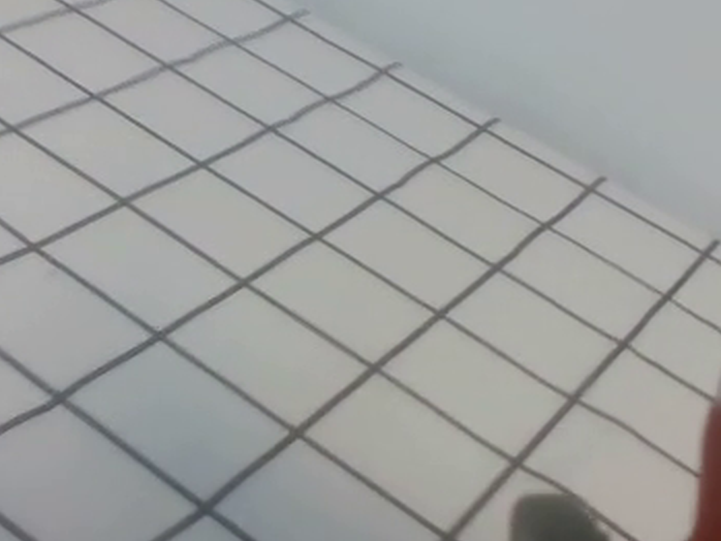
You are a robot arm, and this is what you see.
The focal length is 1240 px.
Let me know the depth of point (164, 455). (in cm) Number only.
29.4
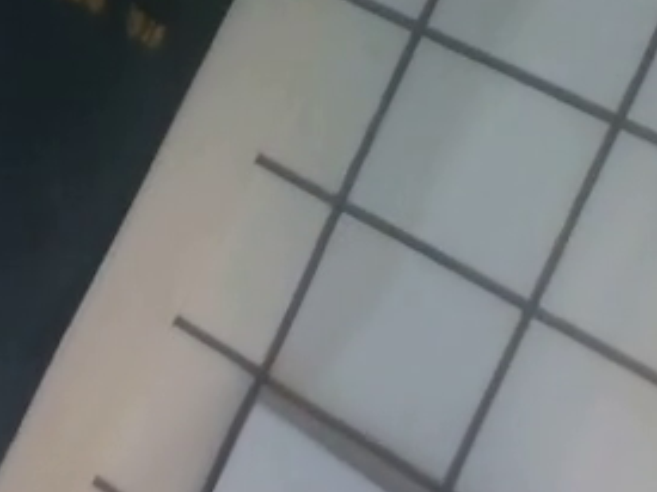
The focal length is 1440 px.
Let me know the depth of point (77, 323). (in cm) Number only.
32.1
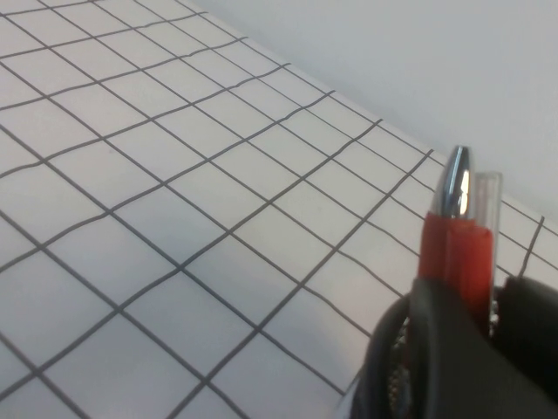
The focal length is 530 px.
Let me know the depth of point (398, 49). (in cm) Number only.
39.0
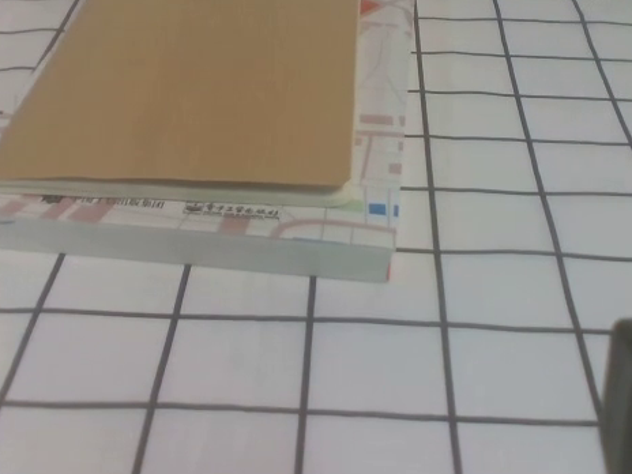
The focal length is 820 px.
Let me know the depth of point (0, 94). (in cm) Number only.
40.0
